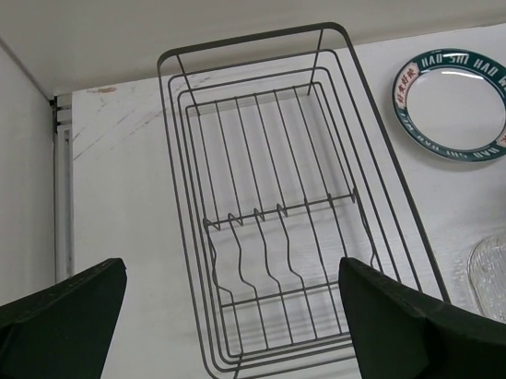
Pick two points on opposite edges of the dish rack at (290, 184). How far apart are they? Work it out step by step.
True size: about 32.4 cm
Edges: (179, 220), (404, 178)
Size in pixels = sqrt((404 - 179)^2 + (220 - 178)^2) = 229 px
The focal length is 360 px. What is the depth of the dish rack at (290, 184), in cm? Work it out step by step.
Distance = focal length * true size / size in pixels = 360 * 32.4 / 229 = 50.9 cm
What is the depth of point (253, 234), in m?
0.493
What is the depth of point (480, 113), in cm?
53.7
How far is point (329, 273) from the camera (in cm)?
47.3
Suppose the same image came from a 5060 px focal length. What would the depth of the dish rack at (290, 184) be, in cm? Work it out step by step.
Distance = focal length * true size / size in pixels = 5060 * 32.4 / 229 = 715.9 cm
